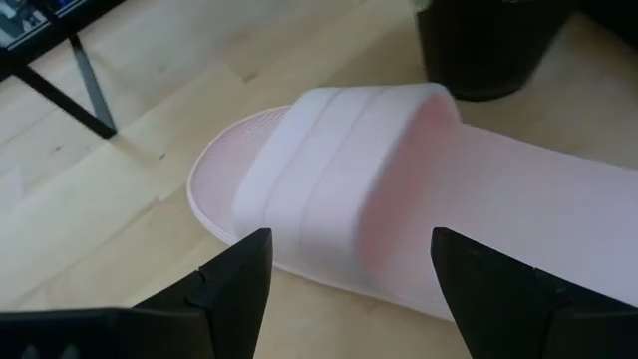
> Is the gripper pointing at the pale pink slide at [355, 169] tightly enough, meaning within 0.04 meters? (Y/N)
Y
